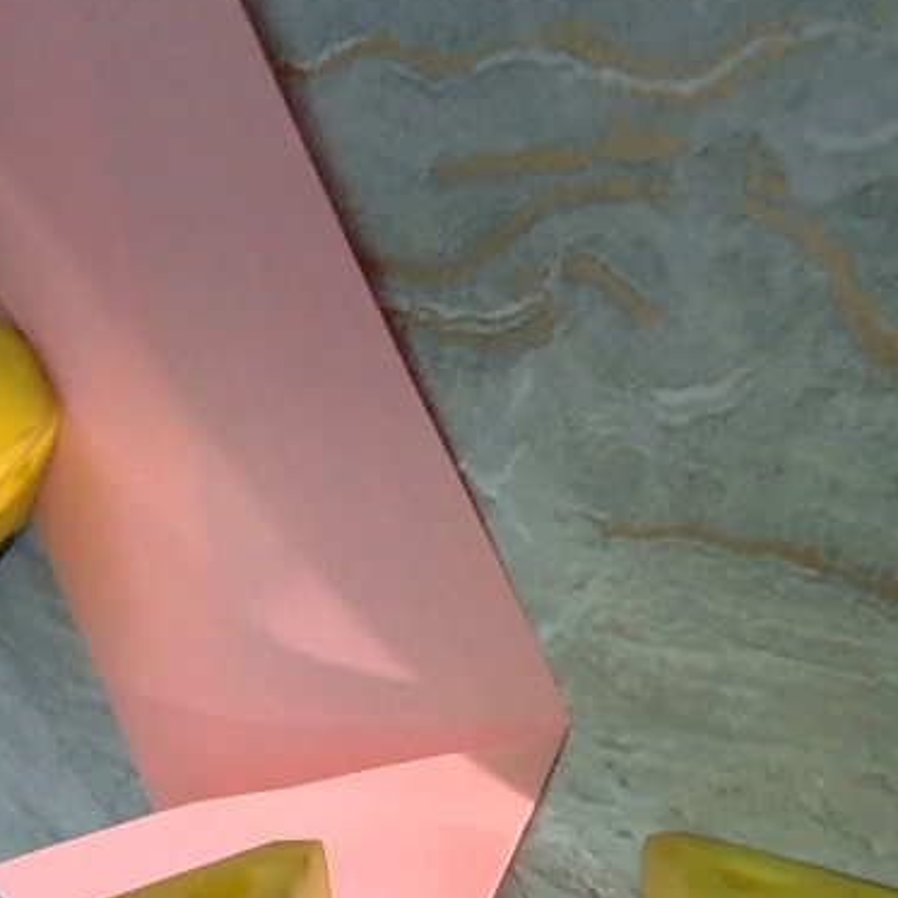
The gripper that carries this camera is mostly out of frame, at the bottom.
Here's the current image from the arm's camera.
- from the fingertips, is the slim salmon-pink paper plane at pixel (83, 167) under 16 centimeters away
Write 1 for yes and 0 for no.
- 1
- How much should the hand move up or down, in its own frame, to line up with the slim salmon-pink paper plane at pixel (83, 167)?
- 6.3 centimeters up
